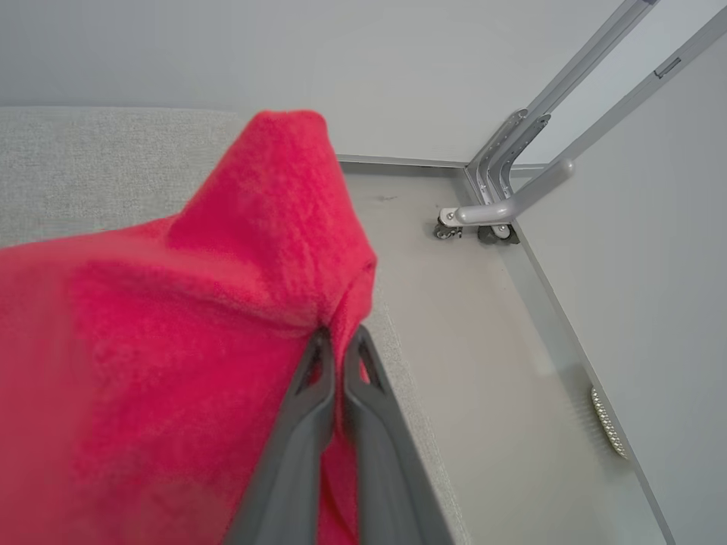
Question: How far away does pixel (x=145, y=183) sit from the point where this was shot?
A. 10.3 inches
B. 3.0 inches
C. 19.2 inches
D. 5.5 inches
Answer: A

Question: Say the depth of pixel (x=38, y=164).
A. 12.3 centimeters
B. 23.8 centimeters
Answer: B

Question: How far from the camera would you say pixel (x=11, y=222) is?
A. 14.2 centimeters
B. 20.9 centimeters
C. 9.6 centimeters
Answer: B

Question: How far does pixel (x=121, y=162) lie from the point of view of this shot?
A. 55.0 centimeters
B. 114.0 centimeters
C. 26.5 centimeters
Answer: C

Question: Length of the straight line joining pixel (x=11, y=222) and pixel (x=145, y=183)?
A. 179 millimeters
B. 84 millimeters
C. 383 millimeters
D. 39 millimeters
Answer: B

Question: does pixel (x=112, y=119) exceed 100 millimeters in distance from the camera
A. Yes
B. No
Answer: A

